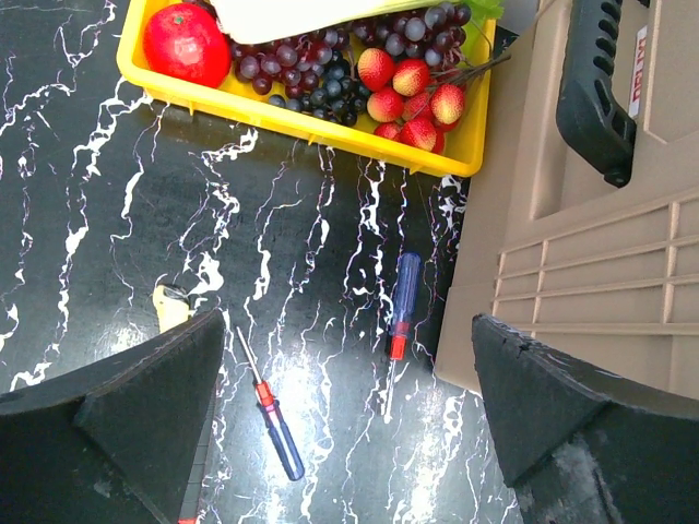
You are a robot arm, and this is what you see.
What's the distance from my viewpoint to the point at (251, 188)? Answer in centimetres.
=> Approx. 45.3 centimetres
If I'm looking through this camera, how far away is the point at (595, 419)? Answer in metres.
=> Approx. 0.073 metres
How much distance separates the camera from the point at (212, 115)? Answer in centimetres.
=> Approx. 44.7 centimetres
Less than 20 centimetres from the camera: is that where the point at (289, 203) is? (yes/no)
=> No
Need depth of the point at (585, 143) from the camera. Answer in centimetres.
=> Approx. 20.6 centimetres
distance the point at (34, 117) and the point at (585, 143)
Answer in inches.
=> Approx. 18.1 inches
